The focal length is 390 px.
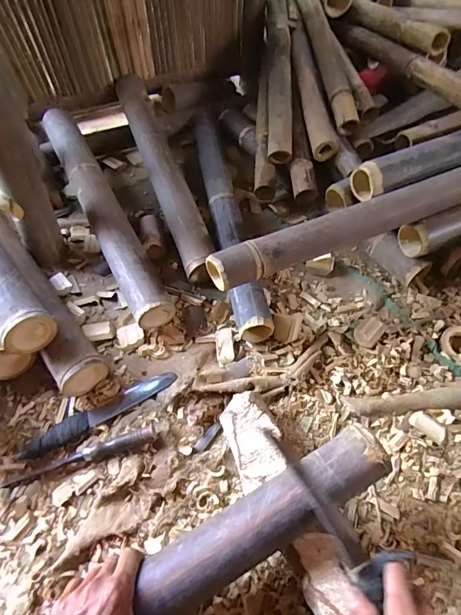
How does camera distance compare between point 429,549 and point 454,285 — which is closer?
point 429,549

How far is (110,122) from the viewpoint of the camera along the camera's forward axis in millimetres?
1105

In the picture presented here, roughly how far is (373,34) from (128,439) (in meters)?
1.007

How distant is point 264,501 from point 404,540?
226 millimetres

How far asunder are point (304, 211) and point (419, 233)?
0.872 ft

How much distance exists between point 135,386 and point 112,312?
16.6 centimetres

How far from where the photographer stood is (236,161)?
1.023 metres

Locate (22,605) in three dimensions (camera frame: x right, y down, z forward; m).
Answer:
(-0.262, 0.375, 0.495)

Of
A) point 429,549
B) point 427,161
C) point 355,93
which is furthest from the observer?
point 355,93

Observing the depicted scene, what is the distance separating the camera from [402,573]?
0.388 metres

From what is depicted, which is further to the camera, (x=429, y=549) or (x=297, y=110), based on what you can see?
(x=297, y=110)

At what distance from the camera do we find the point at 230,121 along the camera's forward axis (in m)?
1.013

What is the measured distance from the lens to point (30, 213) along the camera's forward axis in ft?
2.401

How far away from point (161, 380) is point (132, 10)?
835 mm

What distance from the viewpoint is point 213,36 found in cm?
100.7

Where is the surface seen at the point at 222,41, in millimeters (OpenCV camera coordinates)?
(-20, -691, 1023)

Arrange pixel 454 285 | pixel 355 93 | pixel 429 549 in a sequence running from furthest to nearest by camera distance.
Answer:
1. pixel 355 93
2. pixel 454 285
3. pixel 429 549

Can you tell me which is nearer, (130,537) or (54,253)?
(130,537)

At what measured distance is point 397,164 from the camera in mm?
666

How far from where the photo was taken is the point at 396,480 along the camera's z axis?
58.1 cm

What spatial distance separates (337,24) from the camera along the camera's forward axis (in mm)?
958

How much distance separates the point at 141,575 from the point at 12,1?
1.065 m

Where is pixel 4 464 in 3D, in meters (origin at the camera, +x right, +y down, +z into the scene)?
(-0.347, 0.242, 0.603)
